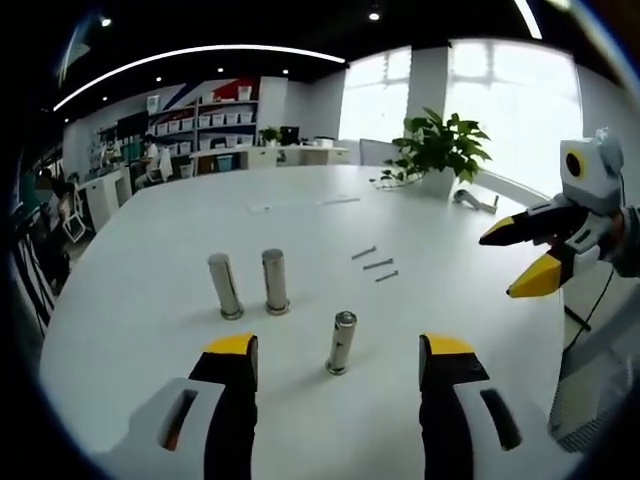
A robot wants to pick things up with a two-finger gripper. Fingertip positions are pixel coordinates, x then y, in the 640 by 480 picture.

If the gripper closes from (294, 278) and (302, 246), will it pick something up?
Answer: No

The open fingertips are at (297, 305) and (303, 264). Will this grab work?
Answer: No

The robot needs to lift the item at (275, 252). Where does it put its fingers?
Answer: [[259, 273], [292, 291]]

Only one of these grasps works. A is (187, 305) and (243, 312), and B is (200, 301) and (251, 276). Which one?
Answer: B

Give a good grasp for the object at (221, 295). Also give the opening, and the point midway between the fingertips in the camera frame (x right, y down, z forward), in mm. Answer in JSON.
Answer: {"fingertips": [[204, 291], [245, 280]], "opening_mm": 42, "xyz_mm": [-100, 38, 174]}

